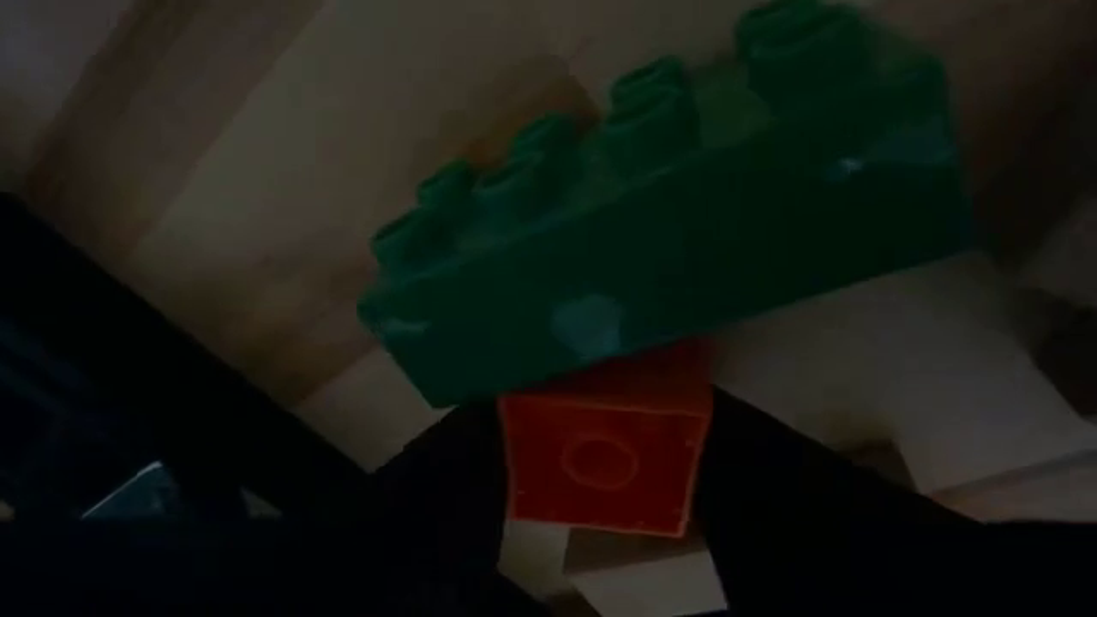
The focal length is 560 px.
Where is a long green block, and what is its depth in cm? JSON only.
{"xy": [667, 216], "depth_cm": 5.6}
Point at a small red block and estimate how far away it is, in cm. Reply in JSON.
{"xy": [599, 455], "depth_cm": 8.9}
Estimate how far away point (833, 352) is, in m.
0.10
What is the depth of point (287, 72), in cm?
8.5
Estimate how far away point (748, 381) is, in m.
0.10
